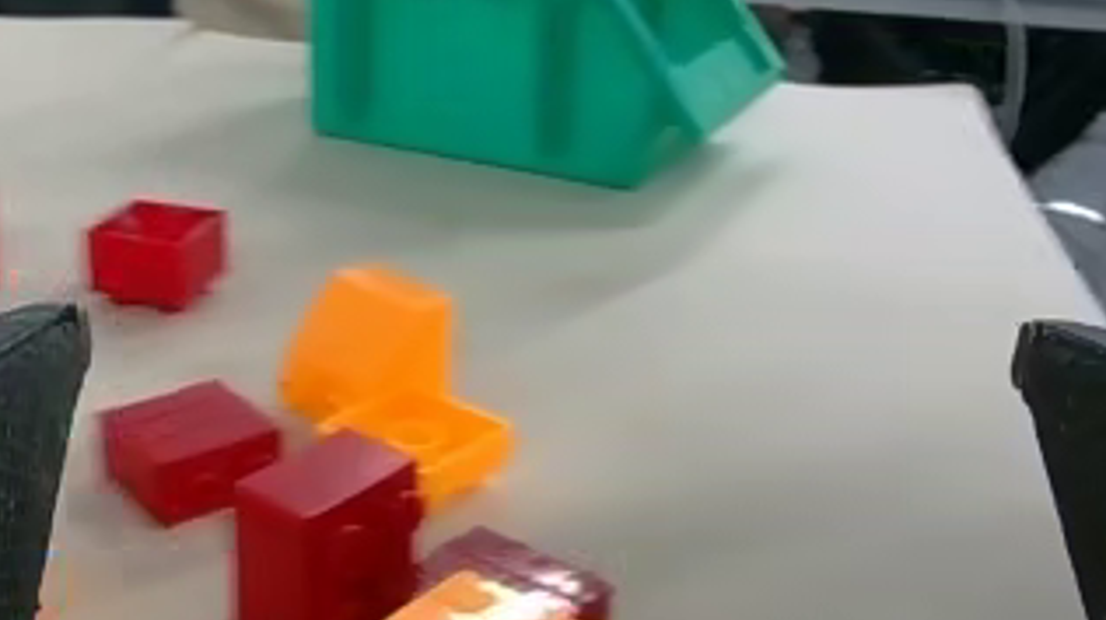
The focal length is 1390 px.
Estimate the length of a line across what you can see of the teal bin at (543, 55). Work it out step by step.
Real span ≈ 22.9 cm
Edges: (306, 35), (780, 75)
Apparent span = √((780 - 306)² + (75 - 35)²) = 476 px
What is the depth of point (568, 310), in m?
0.444
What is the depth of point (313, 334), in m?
0.356
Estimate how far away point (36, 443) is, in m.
0.092
